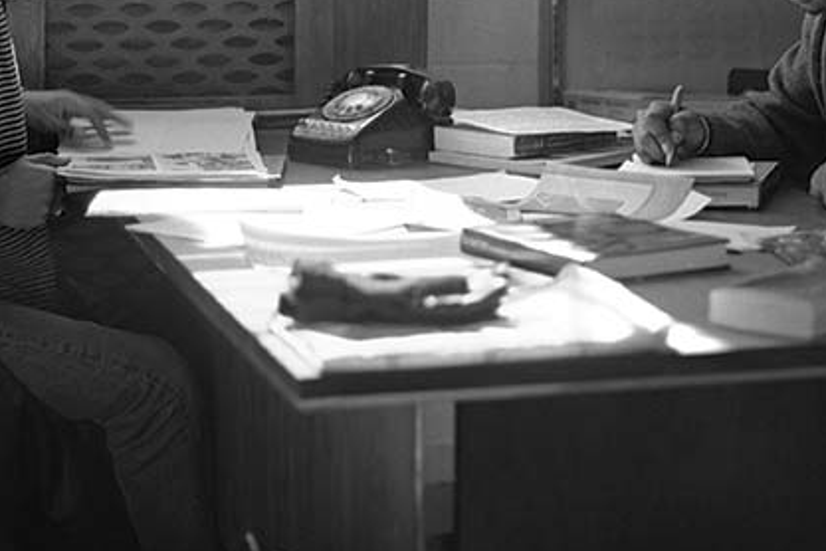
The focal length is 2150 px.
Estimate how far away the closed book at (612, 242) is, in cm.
212.5
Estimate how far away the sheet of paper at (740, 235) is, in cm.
235.6
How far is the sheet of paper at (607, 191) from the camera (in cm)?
251.8
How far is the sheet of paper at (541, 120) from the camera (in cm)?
307.4
